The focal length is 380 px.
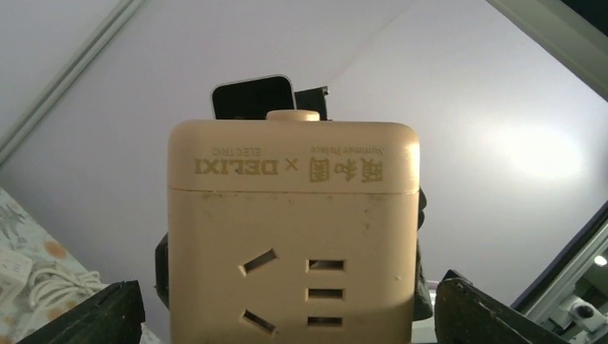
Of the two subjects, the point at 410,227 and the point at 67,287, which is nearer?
the point at 410,227

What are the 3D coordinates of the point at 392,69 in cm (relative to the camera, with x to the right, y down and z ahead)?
(17.9, -20.9, 77.7)

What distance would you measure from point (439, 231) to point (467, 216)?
6.3 centimetres

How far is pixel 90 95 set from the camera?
0.770m

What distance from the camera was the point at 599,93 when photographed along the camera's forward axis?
76.1 cm

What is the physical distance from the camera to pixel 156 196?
0.766m

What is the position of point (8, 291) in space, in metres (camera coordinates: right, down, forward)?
(-0.399, 0.161, 0.480)

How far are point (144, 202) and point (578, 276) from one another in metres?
0.864

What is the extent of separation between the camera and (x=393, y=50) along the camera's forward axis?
0.778 meters

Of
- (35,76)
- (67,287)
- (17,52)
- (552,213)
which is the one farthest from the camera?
(552,213)

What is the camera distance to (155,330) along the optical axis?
2.443 feet

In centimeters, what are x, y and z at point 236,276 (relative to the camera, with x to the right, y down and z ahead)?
(-1.5, 2.3, 8.1)

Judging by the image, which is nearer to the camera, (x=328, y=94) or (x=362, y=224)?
(x=362, y=224)

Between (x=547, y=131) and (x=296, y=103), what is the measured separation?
0.755 meters

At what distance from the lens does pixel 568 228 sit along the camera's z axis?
0.770 m

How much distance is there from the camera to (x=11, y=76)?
0.653 m

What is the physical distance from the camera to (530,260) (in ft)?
2.527

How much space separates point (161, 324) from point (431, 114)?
0.692 m

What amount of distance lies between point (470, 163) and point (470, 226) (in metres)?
0.124

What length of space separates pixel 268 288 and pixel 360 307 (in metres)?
0.021

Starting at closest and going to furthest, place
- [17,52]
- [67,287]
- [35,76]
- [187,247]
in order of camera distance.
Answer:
[187,247], [67,287], [17,52], [35,76]

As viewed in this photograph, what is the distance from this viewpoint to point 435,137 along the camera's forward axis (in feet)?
2.537

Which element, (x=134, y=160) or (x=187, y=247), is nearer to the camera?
(x=187, y=247)
